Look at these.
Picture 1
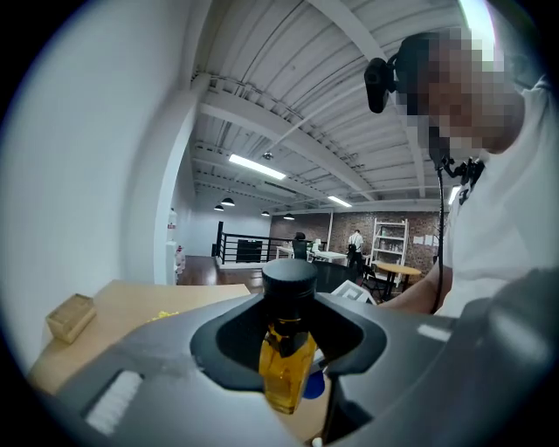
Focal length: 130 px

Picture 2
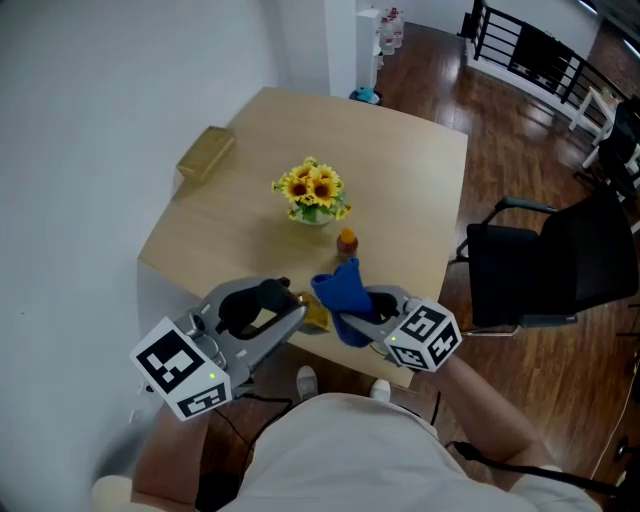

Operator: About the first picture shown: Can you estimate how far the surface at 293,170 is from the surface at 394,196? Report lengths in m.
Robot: 3.46
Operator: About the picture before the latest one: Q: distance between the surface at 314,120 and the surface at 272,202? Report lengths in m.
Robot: 3.94
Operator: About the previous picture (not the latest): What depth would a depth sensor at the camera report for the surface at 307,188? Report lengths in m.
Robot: 4.55
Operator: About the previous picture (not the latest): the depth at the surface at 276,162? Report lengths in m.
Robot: 3.22
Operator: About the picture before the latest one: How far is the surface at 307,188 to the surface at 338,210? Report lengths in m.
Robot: 1.79
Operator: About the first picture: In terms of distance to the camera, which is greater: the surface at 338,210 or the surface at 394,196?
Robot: surface at 338,210
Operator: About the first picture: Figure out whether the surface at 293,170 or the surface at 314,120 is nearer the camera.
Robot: surface at 314,120
